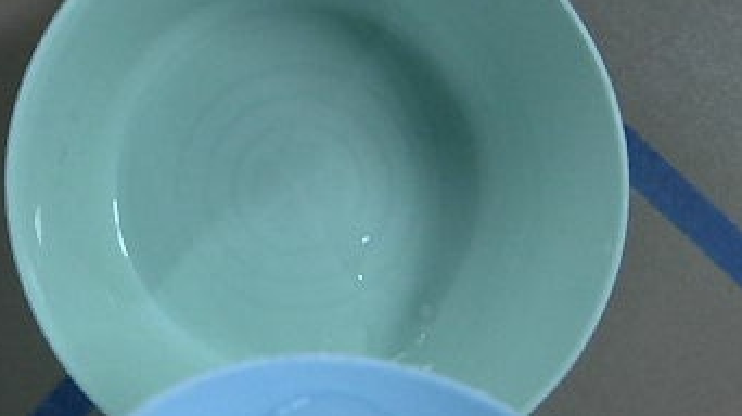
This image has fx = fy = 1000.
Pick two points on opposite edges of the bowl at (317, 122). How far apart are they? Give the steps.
Real span ≈ 11.8 cm
Edge pixels: (10, 150), (622, 137)
Span in pixels = sqrt((622 - 10)^2 + (150 - 137)^2) = 612 px
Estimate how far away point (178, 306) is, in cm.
23.0
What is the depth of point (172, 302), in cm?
22.9
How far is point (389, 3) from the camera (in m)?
0.222
